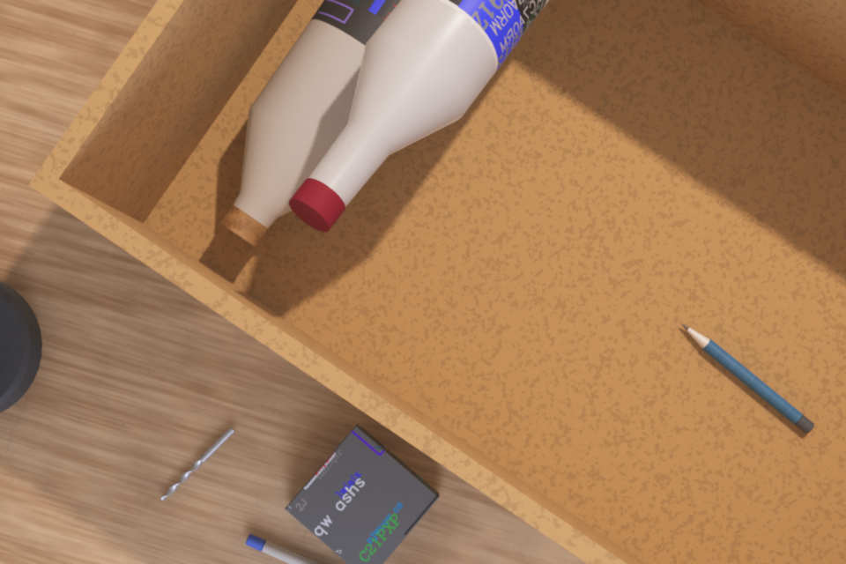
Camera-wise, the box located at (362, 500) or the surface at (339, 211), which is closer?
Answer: the surface at (339, 211)
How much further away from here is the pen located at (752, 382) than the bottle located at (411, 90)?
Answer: 161 millimeters
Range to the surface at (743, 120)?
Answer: 928 millimeters
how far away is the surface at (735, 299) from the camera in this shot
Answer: 919 millimeters
